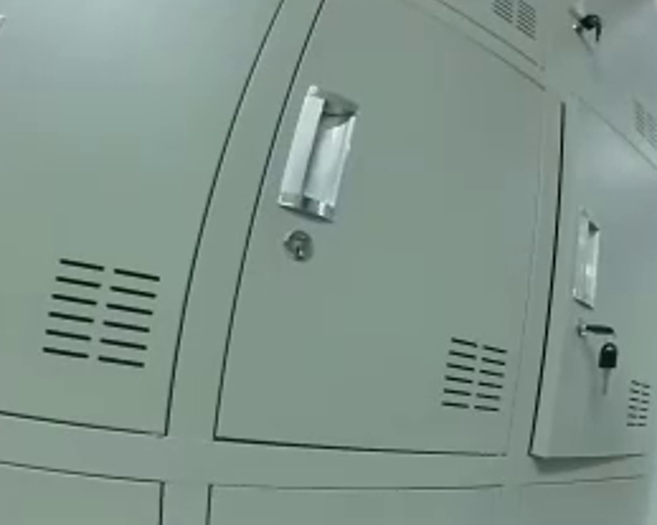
scale (x, y) = Scale not visible.
pixel of the lockers = 376,259
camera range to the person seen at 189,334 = No person in this image.
